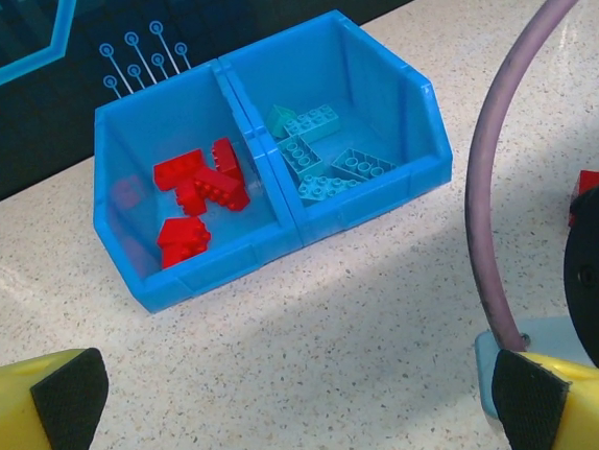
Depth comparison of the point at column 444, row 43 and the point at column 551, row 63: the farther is the point at column 444, row 43.
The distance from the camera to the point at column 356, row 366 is 0.317 meters.
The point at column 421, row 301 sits 0.339 meters from the camera.
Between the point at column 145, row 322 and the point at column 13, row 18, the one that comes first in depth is the point at column 145, row 322.
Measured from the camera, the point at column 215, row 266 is 0.355 meters away.
